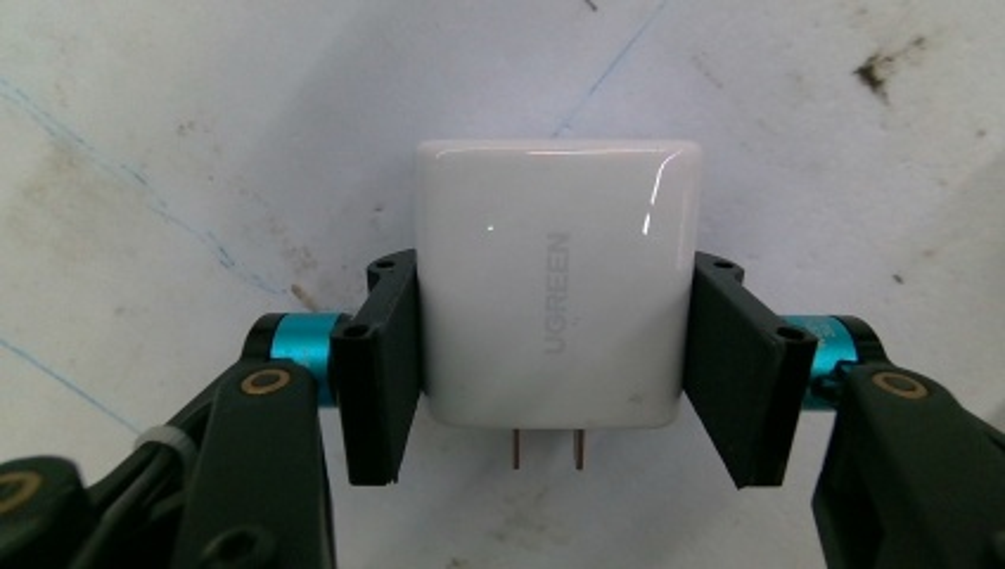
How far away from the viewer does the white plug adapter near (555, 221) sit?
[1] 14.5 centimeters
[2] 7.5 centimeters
[2]
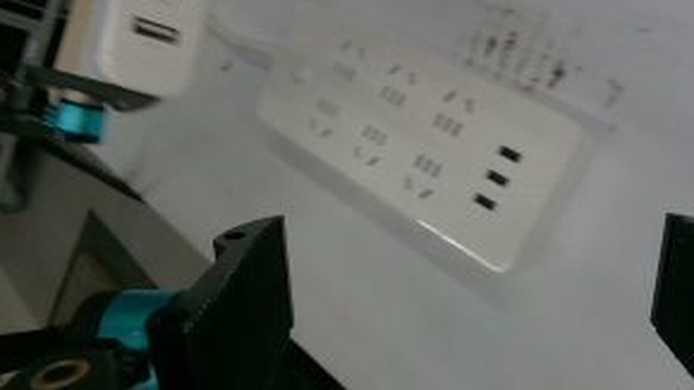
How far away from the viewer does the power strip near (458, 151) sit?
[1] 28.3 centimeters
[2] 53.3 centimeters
[1]
